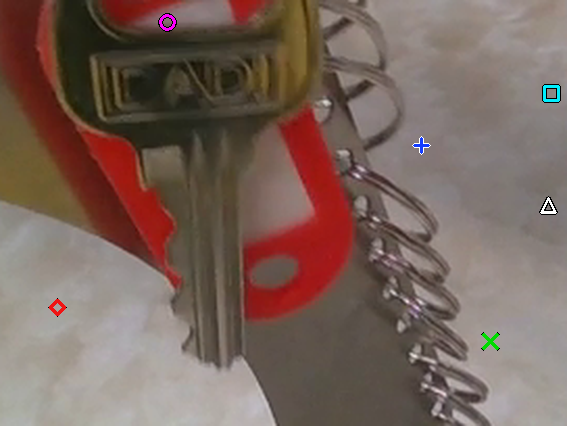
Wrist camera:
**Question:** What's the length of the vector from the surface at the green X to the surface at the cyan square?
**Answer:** 6.6 inches

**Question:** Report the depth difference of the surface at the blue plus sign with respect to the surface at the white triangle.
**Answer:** 2.3 inches

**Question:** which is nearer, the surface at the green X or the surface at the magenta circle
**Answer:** The surface at the magenta circle

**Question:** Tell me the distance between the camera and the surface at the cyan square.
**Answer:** 17.3 inches

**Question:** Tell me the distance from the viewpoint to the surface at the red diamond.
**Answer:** 17.3 inches

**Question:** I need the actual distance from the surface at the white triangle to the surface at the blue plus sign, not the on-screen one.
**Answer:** 3.4 inches

